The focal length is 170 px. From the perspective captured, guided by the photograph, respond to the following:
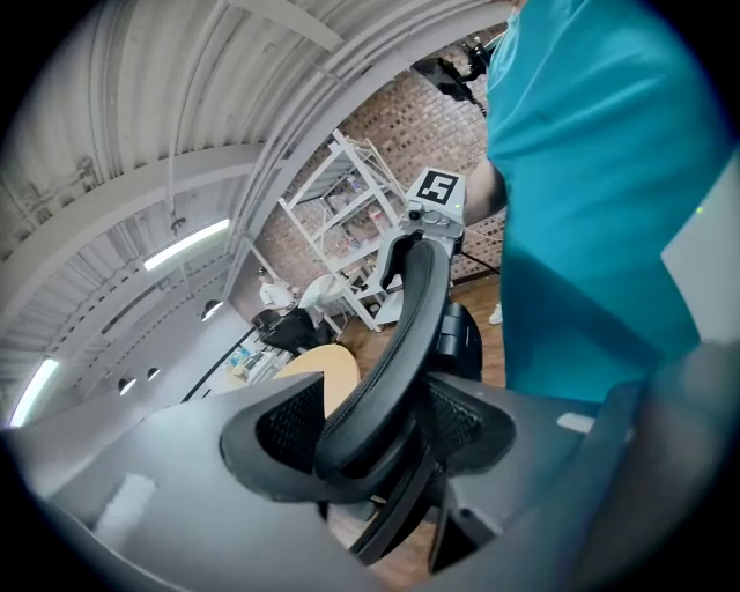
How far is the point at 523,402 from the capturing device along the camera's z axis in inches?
1.70

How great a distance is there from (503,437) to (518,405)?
1.3 cm

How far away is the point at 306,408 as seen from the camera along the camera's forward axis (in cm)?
6.5

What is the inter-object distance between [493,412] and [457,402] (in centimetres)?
1.6

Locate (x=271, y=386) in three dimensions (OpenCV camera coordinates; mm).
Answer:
(-42, 38, 61)

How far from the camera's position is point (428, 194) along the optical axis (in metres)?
0.223

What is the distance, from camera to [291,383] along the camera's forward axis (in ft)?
0.220

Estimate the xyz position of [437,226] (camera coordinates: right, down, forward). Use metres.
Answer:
(0.092, -0.098, 0.233)

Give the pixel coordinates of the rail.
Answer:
(411, 311)

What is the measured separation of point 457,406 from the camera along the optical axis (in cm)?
5.7

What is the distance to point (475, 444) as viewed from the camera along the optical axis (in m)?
0.044

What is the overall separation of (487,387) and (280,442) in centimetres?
8.3

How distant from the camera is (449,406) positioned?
61mm

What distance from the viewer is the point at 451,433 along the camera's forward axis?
59 millimetres

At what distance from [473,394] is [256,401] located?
80mm
